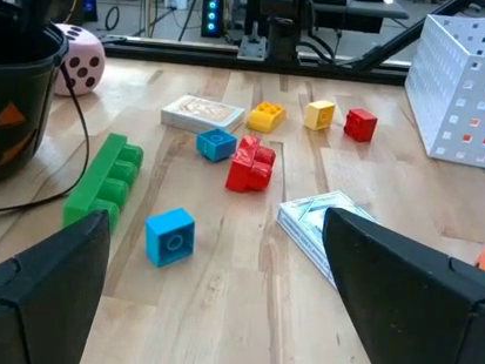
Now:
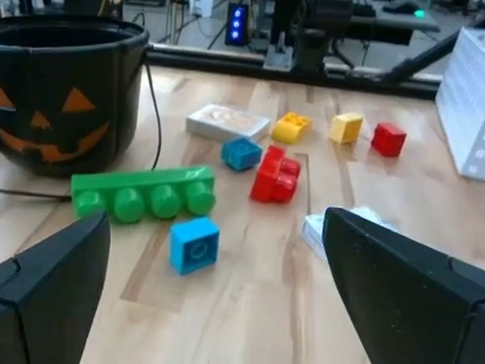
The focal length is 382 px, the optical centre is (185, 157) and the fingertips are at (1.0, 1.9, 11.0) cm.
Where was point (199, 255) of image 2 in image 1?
[175, 247]
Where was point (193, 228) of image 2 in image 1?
[168, 220]
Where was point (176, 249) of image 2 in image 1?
[152, 242]
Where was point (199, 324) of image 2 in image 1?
[177, 316]
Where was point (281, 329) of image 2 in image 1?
[258, 317]
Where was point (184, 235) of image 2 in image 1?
[160, 228]
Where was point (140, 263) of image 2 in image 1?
[116, 257]
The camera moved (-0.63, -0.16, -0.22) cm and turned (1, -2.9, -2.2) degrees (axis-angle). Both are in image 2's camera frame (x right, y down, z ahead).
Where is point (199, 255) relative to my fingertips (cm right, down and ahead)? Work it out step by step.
In image 1: (175, 247)
Lens distortion: small
Corrected for the turn = (175, 247) rotated by (-1, 2.9, 2.2) degrees = (191, 254)
Parallax in x = 191 - 199 = -8 px, too small to triangulate
Estimated depth ≈ 28.9 cm
Right of the camera = (x - centre x) · depth / focal length = (199 - 185) · 28.9 / 382 = 1.1 cm
Down from the camera = (y - centre y) · depth / focal length = (255 - 157) · 28.9 / 382 = 7.4 cm
Offset = (right, down, depth) - fingertips = (1.1, 7.4, 28.9) - (1.0, 1.9, 11.0) = (0.1, 5.5, 17.9) cm
Between the fingers? no
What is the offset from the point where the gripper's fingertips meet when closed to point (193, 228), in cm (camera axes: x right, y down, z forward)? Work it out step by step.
In image 1: (168, 220)
Lens distortion: small
Corrected for the turn = (168, 220) rotated by (-1, 2.9, 2.2) degrees = (185, 226)
Parallax in x = 185 - 193 = -8 px, too small to triangulate
Estimated depth ≈ 29.0 cm
Right of the camera = (x - centre x) · depth / focal length = (193 - 185) · 29.0 / 382 = 0.6 cm
Down from the camera = (y - centre y) · depth / focal length = (228 - 157) · 29.0 / 382 = 5.4 cm
Offset = (right, down, depth) - fingertips = (0.6, 5.4, 29.0) - (1.0, 1.9, 11.0) = (-0.4, 3.5, 18.0) cm
Between the fingers? no
